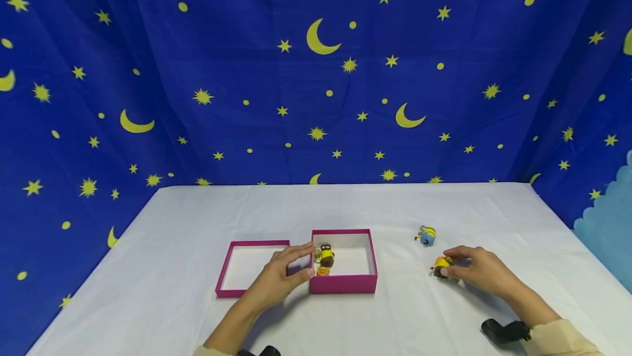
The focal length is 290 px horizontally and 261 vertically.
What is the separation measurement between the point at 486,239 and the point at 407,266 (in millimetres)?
195

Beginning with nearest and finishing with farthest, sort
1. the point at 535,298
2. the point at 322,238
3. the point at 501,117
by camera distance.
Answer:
the point at 535,298 < the point at 322,238 < the point at 501,117

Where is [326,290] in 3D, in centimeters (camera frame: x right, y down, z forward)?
(2.0, 22.5, 52.4)

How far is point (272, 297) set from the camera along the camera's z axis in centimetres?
44.0

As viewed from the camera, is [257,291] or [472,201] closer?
[257,291]

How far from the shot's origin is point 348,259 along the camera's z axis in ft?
1.903

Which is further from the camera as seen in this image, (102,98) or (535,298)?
(102,98)

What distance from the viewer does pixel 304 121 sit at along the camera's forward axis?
70.1cm

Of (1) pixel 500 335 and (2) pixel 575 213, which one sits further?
(2) pixel 575 213

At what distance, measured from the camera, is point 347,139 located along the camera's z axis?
724 millimetres

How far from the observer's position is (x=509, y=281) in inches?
16.94

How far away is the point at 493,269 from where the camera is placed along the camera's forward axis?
0.453 m

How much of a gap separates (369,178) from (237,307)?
0.497 m

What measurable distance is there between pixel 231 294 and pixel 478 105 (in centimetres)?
67.8

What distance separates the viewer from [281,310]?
50.3 cm

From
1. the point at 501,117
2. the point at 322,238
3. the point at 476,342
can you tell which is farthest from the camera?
the point at 501,117

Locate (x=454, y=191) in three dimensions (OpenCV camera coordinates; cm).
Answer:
(36.7, 4.0, 75.9)

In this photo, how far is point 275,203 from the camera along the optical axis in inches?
29.52

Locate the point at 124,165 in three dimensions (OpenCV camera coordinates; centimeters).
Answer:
(-44.1, -3.1, 68.9)

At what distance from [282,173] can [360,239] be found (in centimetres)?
30.6

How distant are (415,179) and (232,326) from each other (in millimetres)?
586

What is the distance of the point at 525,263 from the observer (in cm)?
56.1

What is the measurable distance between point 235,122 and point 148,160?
0.848ft
